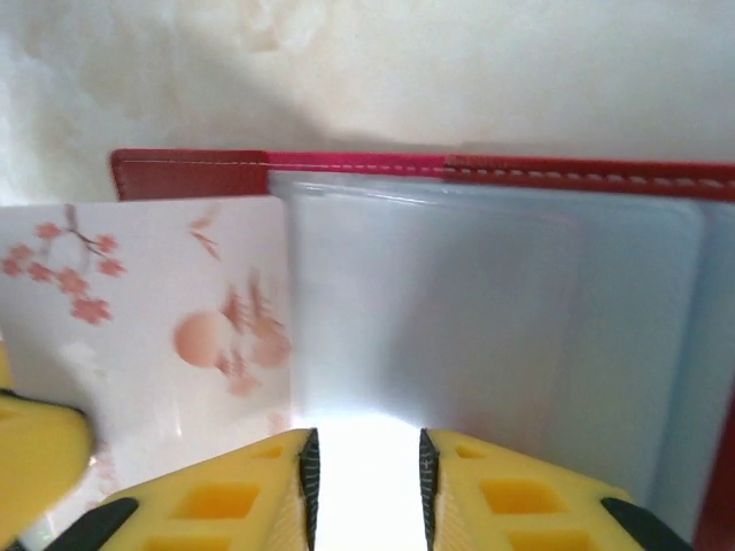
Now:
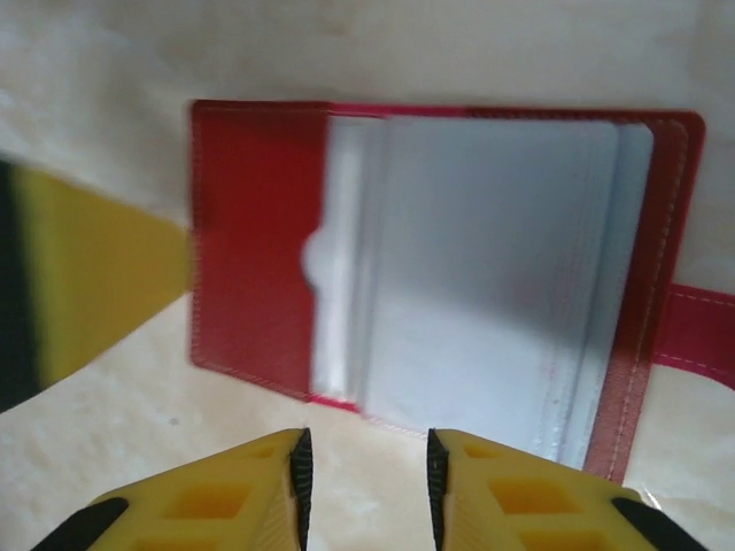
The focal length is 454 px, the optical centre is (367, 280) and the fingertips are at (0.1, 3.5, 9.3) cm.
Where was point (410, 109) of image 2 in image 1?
[368, 158]
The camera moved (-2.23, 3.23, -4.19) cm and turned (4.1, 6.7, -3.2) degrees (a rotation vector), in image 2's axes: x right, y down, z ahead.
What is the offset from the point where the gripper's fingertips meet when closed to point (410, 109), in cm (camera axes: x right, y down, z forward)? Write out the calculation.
In image 1: (368, 158)
Lens distortion: small
Corrected for the turn = (368, 158) rotated by (-4.1, -6.7, 3.2) degrees = (321, 190)
Parallax in x = 321 - 410 = -89 px
Pixels from centre = 321 - 367 = -46 px
Depth = (focal length * move right - pixels from centre * move ahead) / parallax = (454 * (-2.23) - (-46) * (-4.19)) / (-89) = (-1012.42 - 192.74) / (-89) = -1205.16 / (-89) = 13.5 cm
Right of the camera = (x - centre x) * depth / focal length = (410 - 367) * 13.5 / 454 = 1.3 cm
Down from the camera = (y - centre y) * depth / focal length = (109 - 280) * 13.5 / 454 = -5.1 cm
From the fingertips = (right, down, depth) - fingertips = (1.3, -5.1, 13.5) - (0.1, 3.5, 9.3) = (1.2, -8.6, 4.2) cm
Between the fingers? no
